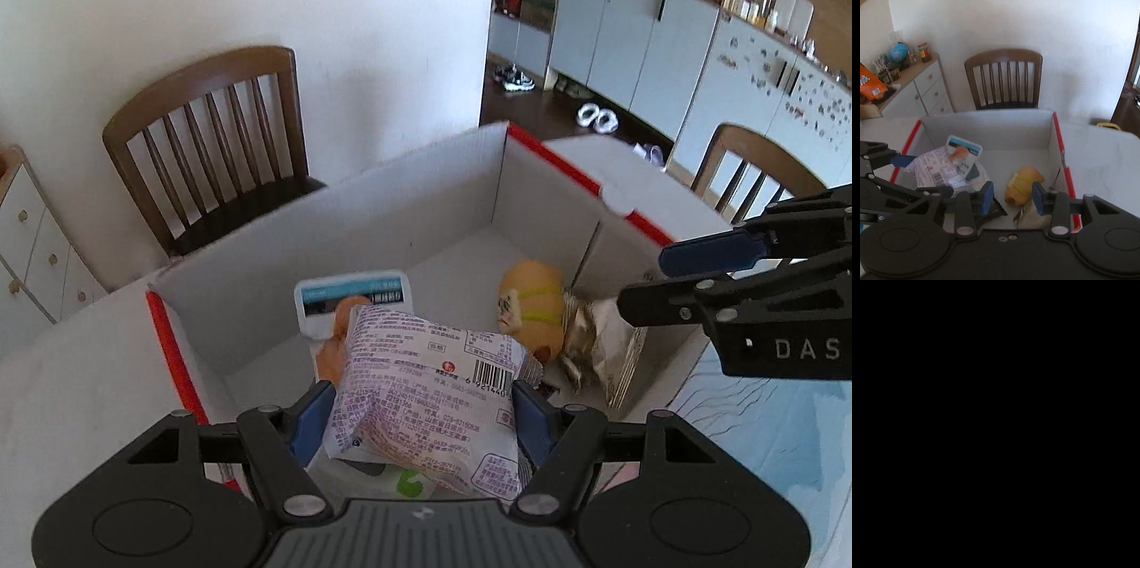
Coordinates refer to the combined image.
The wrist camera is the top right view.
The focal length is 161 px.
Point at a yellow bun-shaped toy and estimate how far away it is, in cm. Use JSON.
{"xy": [1023, 185], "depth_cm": 26.5}
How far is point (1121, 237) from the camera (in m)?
0.04
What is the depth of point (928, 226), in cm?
5.4
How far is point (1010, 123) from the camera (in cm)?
30.7
